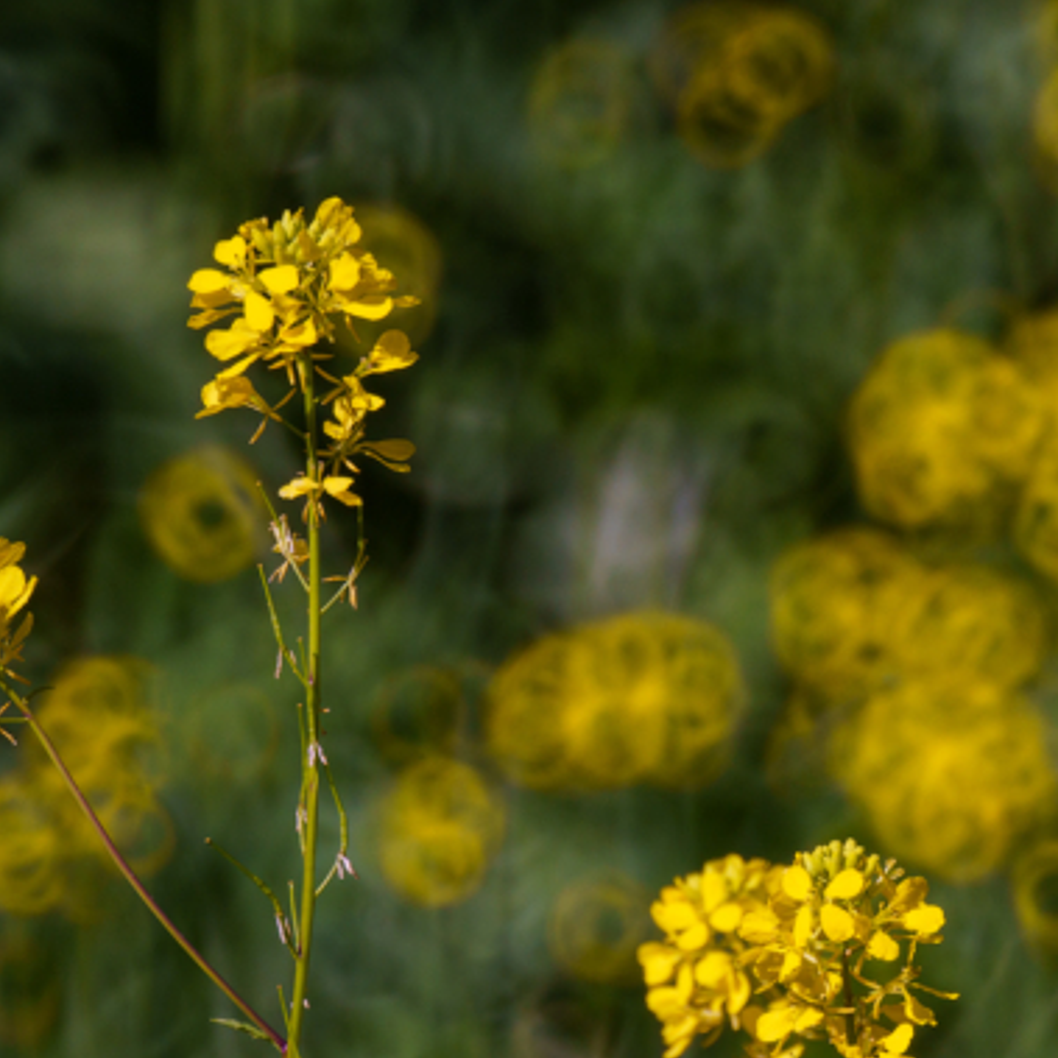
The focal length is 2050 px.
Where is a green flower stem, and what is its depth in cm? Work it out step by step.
Pixel: (135, 877)
Endpoints: (1, 685), (283, 1053)
Size in the image = sqrt((283 - 1)**2 + (1053 - 685)**2) = 464 px
Real size ~ 8.5 cm
Distance from the camera = focal length * real size / size in the image = 2050 * 8.5 / 464 = 37.6 cm
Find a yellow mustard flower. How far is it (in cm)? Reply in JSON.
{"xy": [844, 958], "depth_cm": 40.5}
